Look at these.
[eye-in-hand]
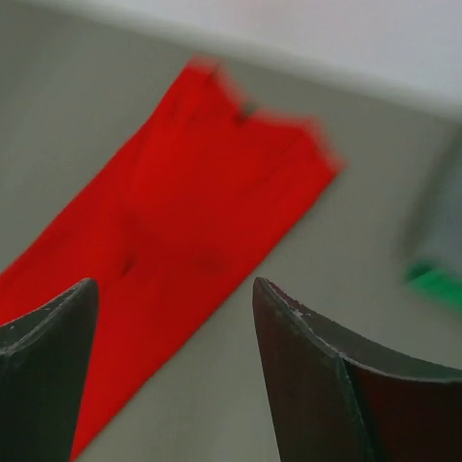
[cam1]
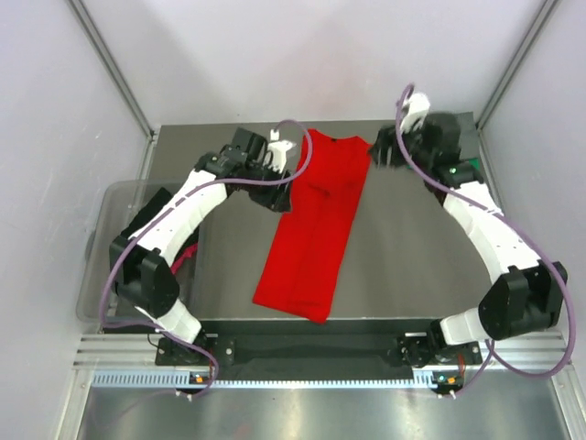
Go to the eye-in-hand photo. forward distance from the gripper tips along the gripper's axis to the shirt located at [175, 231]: 0.19 meters.
